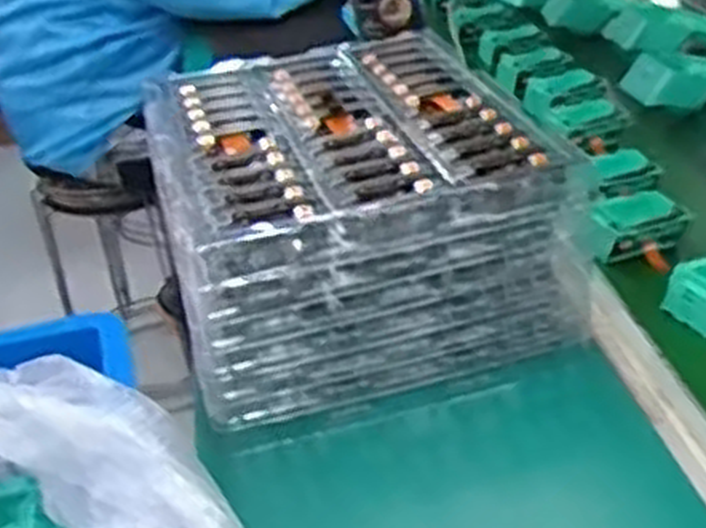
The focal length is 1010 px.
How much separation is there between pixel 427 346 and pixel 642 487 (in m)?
0.18

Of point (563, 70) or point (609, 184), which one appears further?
point (563, 70)

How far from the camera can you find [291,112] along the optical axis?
85.3 centimetres

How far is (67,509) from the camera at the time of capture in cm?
58.6

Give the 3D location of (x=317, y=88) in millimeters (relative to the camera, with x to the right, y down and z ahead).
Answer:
(-30, -151, 899)

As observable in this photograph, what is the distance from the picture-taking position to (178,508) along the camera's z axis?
1.755 ft

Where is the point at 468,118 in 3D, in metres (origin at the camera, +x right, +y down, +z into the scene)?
(0.092, -0.113, 0.800)

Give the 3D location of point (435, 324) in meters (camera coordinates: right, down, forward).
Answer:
(0.057, 0.042, 0.692)

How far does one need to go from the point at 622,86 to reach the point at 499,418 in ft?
1.98

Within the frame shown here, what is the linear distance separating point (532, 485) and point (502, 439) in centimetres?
5.6

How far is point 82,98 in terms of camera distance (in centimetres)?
167.4

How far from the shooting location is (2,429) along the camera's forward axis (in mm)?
615

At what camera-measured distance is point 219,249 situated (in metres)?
0.66

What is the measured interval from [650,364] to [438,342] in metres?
0.16

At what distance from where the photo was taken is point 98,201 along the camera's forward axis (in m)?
1.85

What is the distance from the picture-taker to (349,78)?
91.3 cm

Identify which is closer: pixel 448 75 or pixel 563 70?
pixel 448 75

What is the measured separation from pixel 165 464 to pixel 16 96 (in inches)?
50.53

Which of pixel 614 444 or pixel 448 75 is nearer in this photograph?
pixel 614 444

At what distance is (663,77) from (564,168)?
521 millimetres

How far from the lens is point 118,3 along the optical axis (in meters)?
1.59

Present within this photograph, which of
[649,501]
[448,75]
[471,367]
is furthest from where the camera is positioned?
[448,75]

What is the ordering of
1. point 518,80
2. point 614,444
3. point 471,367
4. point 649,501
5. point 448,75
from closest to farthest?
point 649,501
point 614,444
point 471,367
point 448,75
point 518,80
